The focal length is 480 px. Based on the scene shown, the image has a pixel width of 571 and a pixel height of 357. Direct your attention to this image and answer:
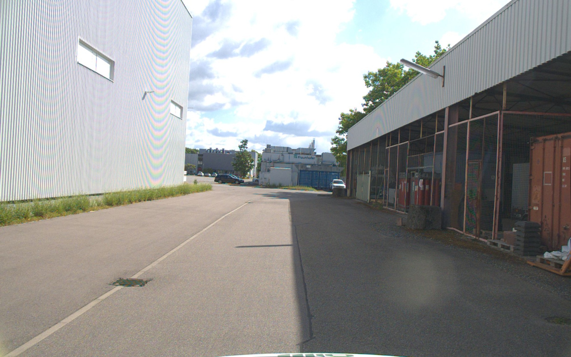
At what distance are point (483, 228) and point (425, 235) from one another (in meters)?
1.58

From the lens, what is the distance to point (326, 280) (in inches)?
293

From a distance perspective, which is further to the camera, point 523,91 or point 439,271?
point 523,91

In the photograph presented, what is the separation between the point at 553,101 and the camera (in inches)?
775

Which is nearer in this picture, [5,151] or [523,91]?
[5,151]

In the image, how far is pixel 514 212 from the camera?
14701 mm

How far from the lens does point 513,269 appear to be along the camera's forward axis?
28.3 ft

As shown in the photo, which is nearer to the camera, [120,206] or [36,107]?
[36,107]

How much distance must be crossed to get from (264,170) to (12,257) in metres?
68.6

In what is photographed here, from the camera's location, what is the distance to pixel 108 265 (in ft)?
26.9

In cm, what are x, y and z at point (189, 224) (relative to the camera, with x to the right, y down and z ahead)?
(-318, 147, 1520)

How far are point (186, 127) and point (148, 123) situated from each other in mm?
11266

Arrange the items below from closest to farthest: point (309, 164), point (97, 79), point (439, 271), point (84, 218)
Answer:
point (439, 271), point (84, 218), point (97, 79), point (309, 164)

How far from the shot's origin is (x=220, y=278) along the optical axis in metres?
7.48

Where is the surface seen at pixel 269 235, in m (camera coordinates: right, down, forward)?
(-0.55, 1.54, 12.90)

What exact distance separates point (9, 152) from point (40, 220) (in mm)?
4229

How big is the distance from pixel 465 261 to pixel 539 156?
3993 mm

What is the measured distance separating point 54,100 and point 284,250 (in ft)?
42.5

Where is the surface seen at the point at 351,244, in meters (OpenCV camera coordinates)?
(1.45, 1.57, 11.36)

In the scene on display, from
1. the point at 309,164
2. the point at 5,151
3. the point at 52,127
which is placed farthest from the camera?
the point at 309,164

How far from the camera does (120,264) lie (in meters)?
8.37

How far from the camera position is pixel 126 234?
11874 millimetres

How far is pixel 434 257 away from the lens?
32.2 feet
